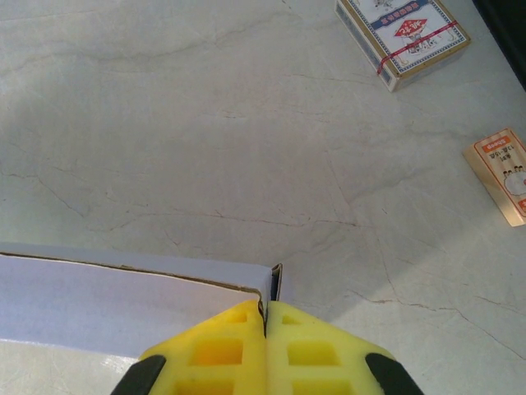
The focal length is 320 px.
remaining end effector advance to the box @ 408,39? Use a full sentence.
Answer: Looking down the gripper's axis, the fingertips are behind the box @ 408,39 by 192 mm.
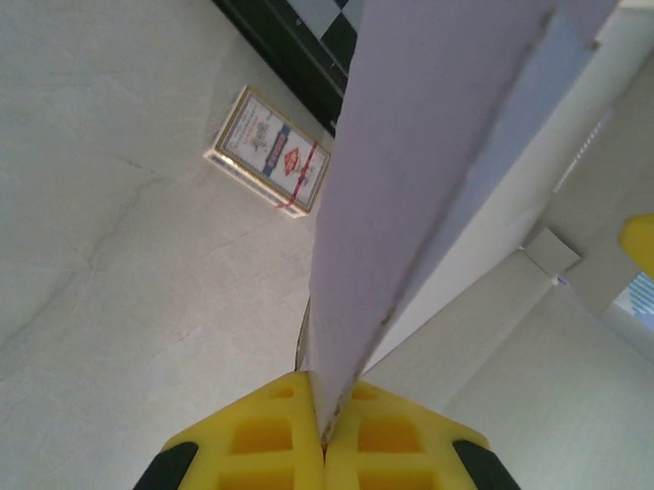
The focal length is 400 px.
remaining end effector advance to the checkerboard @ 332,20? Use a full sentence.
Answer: Looking down the gripper's axis, the fingertips are behind the checkerboard @ 332,20 by 290 mm.
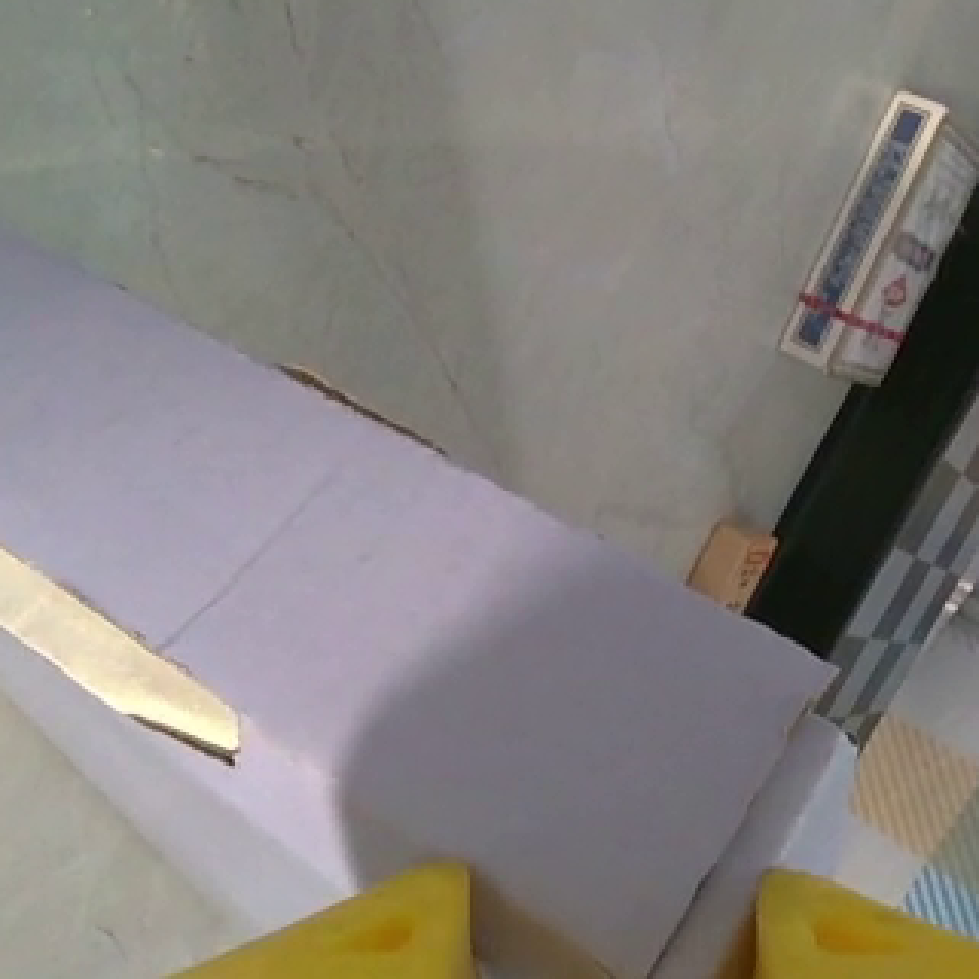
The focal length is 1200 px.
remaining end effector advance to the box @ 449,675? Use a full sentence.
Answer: Looking down the gripper's axis, the fingertips are behind the box @ 449,675 by 14 mm.
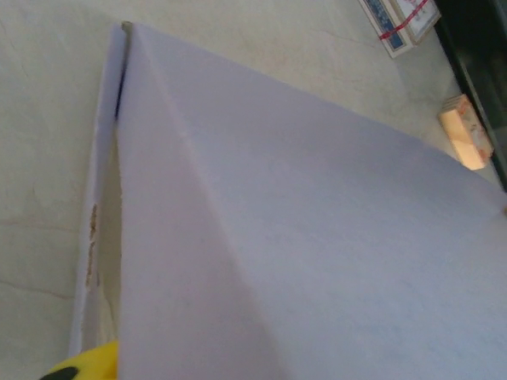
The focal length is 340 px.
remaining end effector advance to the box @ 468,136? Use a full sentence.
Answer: Looking down the gripper's axis, the fingertips are behind the box @ 468,136 by 203 mm.
